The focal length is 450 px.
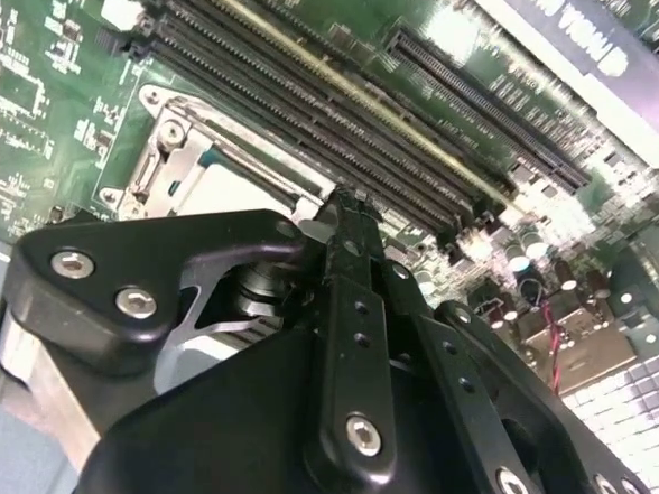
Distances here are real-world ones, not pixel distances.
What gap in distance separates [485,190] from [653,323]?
0.287 feet

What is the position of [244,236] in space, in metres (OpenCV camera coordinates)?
(-0.019, -0.002, 0.099)

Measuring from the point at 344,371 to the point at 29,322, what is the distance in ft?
0.163

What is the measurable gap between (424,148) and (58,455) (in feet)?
0.631

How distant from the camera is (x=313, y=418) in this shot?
0.065 metres

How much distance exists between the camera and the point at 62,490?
17.4 cm

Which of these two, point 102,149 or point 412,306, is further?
point 102,149

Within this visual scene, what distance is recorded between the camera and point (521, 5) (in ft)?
0.244

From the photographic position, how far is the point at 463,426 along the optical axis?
7.2 centimetres

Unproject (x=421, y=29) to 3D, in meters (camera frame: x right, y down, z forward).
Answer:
(0.029, -0.069, 0.141)

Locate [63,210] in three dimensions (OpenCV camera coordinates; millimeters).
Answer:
(-123, -17, 201)

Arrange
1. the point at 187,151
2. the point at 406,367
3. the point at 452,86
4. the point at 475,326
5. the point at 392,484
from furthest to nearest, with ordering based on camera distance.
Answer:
the point at 187,151 > the point at 452,86 > the point at 475,326 > the point at 406,367 > the point at 392,484

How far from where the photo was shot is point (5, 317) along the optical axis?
7.0 cm

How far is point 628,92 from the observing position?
0.082m

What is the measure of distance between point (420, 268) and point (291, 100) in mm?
97

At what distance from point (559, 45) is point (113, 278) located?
86 millimetres

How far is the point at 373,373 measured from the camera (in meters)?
0.075

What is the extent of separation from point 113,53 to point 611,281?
0.710 ft

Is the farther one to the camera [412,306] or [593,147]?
[593,147]

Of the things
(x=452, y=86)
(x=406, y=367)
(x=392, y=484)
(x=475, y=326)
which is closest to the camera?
(x=392, y=484)

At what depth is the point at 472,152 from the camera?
0.167m

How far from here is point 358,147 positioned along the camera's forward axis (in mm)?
167
